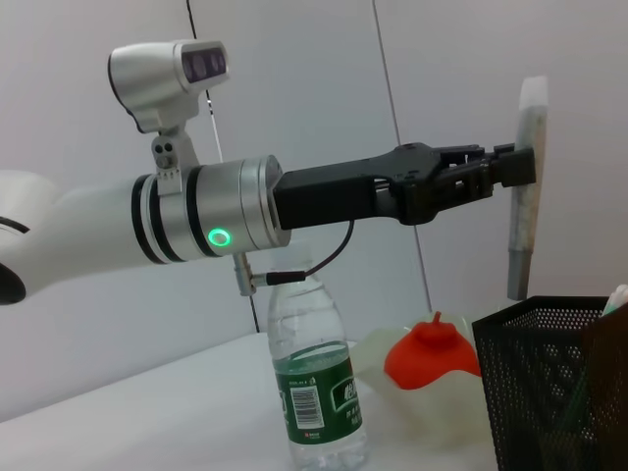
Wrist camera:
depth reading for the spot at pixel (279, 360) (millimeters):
448
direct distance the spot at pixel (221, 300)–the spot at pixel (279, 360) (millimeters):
543
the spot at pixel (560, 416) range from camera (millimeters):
333
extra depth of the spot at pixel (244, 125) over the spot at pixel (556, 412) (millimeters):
589
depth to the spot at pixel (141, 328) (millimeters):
896
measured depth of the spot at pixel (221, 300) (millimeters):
975
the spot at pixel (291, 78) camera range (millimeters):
816
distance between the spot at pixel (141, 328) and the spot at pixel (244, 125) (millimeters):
347
